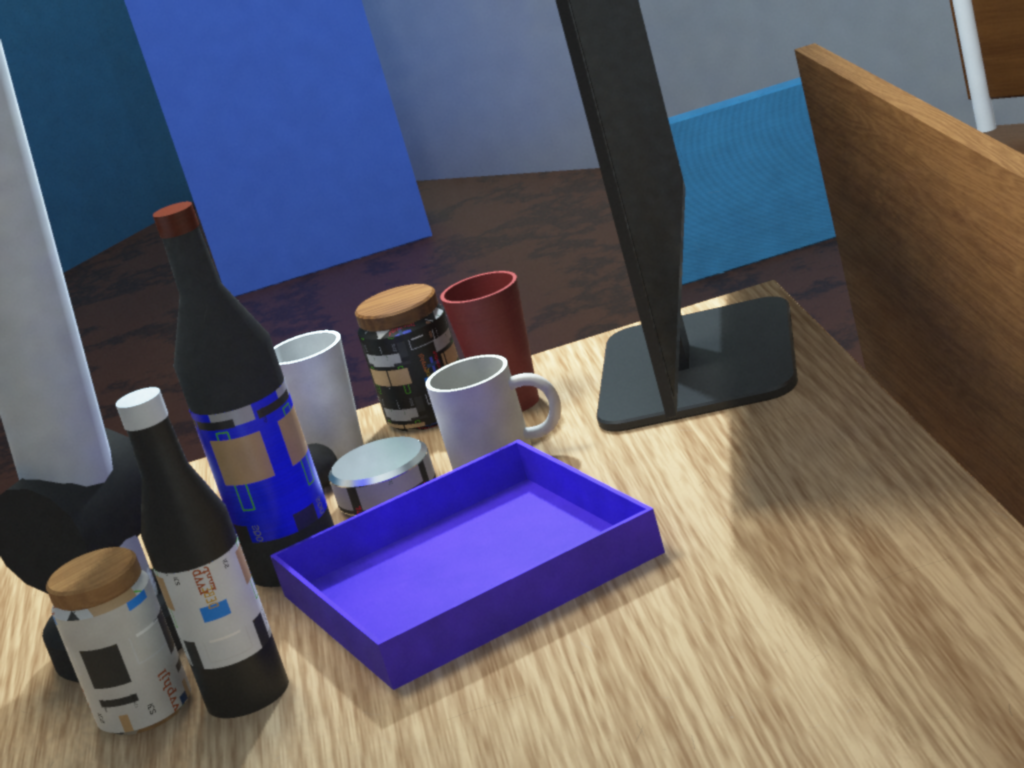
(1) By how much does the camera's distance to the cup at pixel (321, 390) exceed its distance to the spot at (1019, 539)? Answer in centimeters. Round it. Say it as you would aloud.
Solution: forty-one centimetres
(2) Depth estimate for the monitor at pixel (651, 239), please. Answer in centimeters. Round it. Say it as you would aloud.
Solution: one hundred forty-eight centimetres
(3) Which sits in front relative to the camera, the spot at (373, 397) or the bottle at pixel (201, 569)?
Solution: the bottle at pixel (201, 569)
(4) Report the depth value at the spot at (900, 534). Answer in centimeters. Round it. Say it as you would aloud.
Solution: one hundred thirty-one centimetres
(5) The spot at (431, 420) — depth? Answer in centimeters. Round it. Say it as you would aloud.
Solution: one hundred seventy-one centimetres
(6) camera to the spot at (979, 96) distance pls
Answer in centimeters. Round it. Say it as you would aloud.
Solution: two hundred eighty-five centimetres
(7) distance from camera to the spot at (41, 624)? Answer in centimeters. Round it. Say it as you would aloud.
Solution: one hundred fifty-six centimetres
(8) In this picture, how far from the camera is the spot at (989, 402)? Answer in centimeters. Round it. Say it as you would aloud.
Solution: one hundred fifty-one centimetres
